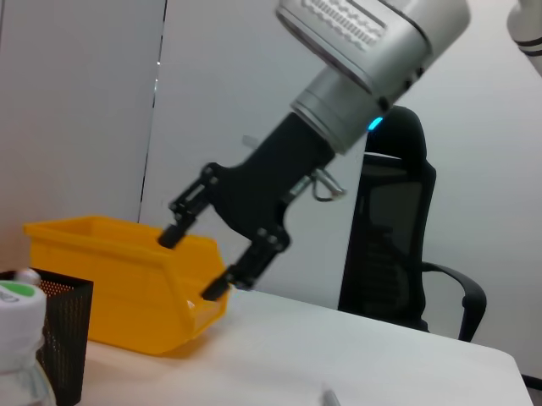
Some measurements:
The black office chair at x=398, y=245 and the trash can at x=118, y=288 sit about 1.48 metres from each other.
From the viewpoint of this photo, the black office chair at x=398, y=245 is 1.90 metres away.
The camera sees the trash can at x=118, y=288 at a depth of 0.57 metres.
The spot at pixel x=406, y=114 has a depth from the camera of 1.91 metres.
